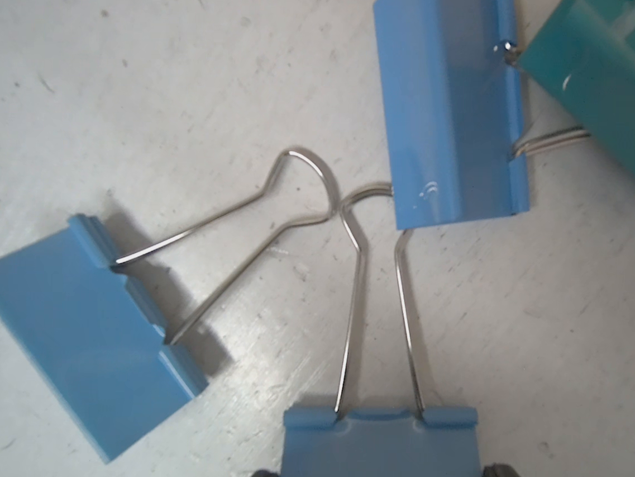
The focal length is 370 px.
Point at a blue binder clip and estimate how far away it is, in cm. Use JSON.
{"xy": [86, 322], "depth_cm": 9.0}
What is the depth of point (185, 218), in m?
0.10
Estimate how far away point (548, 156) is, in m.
0.10
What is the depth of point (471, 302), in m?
0.10
